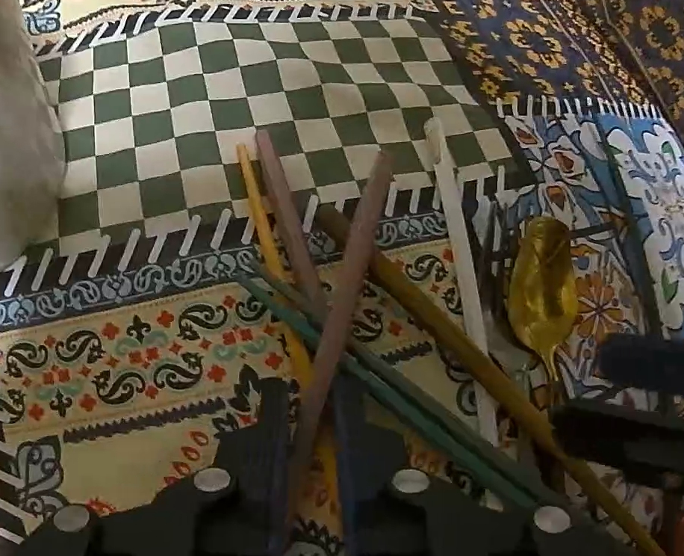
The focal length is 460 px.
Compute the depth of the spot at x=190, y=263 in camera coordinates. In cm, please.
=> 13.7
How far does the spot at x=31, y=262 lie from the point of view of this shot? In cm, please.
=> 12.4
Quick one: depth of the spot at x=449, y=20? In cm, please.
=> 21.7
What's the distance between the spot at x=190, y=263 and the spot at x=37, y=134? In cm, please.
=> 6.4
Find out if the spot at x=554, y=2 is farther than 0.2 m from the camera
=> yep
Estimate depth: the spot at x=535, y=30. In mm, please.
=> 238
